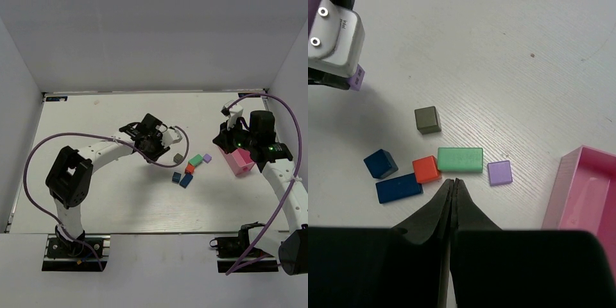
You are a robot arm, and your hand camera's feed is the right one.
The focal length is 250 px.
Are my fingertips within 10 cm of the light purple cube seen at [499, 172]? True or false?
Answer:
false
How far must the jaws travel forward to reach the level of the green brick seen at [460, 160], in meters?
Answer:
About 0.122 m along the axis.
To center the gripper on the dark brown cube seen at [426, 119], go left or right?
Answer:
Should be left.
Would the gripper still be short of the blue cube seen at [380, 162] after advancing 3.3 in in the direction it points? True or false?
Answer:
true
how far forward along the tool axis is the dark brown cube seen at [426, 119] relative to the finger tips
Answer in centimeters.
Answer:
Looks like 17.2 cm.
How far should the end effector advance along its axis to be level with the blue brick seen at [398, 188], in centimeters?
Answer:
Around 10.1 cm forward.
